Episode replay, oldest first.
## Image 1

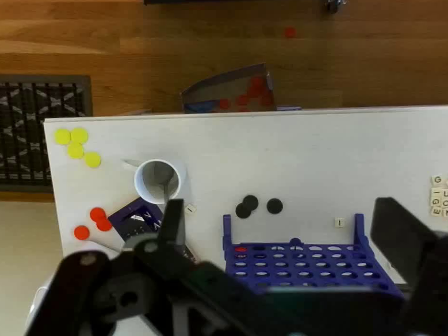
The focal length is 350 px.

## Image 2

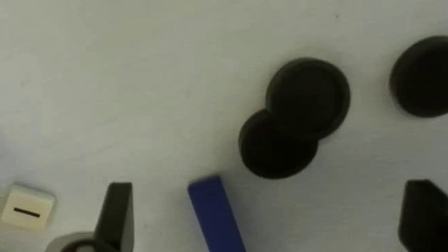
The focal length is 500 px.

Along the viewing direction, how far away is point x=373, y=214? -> 23.6 centimeters
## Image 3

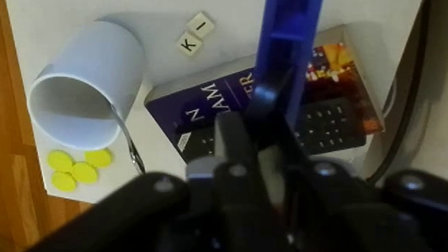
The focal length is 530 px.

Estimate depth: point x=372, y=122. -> 45.2 centimeters
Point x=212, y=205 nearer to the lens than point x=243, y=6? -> Yes
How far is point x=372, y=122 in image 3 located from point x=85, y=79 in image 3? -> 23.6 centimeters
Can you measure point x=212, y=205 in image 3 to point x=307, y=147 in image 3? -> 34.6 centimeters
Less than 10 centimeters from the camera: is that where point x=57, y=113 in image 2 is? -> No
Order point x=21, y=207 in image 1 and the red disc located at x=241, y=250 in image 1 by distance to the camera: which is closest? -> The red disc located at x=241, y=250 in image 1
